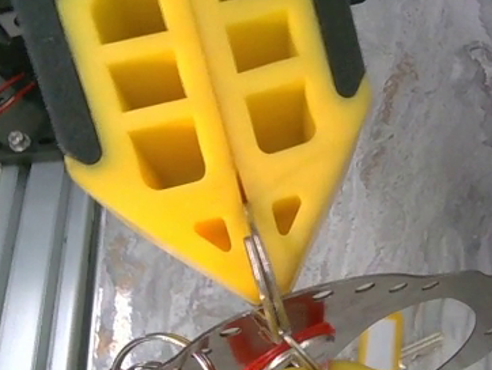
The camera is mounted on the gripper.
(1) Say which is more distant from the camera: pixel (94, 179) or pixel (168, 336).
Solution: pixel (168, 336)
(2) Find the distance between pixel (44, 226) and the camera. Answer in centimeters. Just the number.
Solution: 34.7
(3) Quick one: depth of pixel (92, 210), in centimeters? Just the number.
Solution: 35.0
